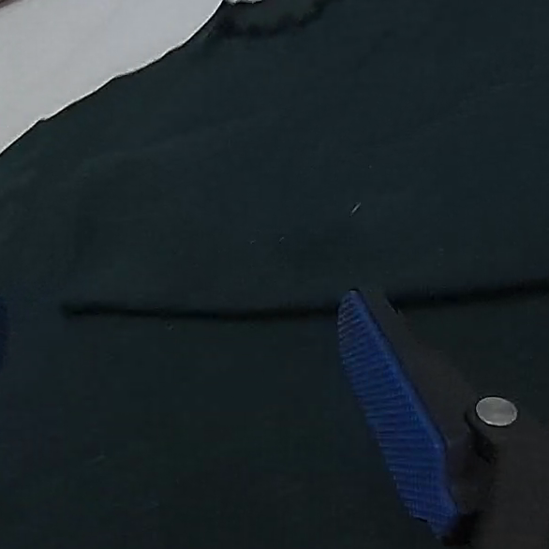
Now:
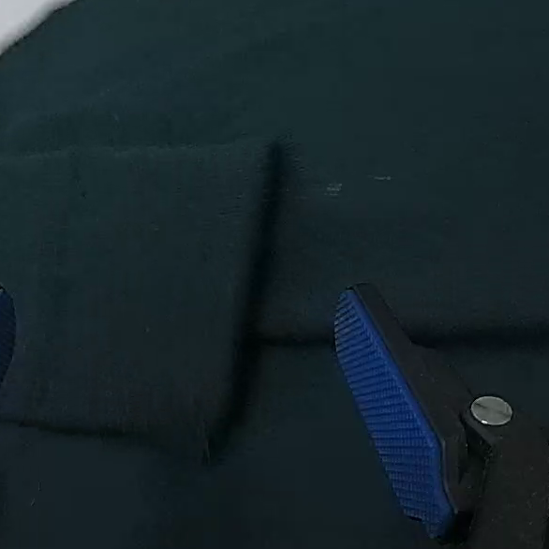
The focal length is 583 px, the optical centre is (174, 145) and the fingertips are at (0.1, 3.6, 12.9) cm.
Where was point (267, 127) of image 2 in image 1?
[290, 170]
